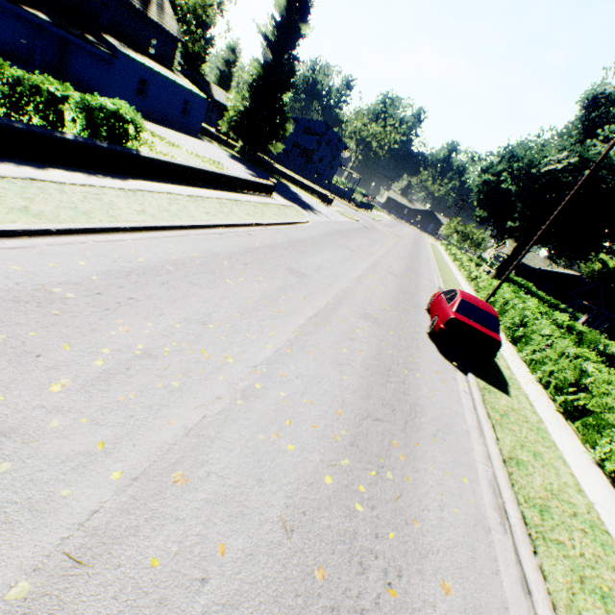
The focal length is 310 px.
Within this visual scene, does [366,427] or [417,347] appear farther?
[417,347]

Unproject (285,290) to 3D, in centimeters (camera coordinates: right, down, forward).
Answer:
(-56, -44, 803)

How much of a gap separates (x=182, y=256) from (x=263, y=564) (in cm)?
607

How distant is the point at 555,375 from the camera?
10.4 m

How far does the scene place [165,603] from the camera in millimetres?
2223

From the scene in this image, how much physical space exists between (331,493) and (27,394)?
334 cm

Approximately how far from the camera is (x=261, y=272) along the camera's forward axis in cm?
835

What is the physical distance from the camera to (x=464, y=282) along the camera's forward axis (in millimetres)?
28234

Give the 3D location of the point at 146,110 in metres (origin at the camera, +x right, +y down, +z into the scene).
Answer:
(-13.42, -16.39, 25.64)

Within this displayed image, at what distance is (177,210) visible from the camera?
9133mm

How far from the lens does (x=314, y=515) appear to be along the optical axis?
3283 mm

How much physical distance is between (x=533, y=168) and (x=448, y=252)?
23.1 m

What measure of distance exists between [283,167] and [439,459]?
50.6 meters

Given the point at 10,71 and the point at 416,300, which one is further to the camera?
the point at 416,300

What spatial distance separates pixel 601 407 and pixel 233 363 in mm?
9847

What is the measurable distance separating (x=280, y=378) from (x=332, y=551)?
238 centimetres

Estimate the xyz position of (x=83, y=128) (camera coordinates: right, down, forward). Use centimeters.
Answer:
(-638, -510, 875)

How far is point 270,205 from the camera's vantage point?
16.7 metres

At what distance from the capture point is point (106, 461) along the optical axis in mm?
2814

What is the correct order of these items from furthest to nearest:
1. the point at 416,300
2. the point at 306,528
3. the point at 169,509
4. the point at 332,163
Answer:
the point at 332,163 → the point at 416,300 → the point at 306,528 → the point at 169,509

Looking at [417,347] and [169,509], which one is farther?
[417,347]

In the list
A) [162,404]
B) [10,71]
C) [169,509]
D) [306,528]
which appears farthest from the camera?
[10,71]

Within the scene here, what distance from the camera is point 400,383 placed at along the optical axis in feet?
21.6
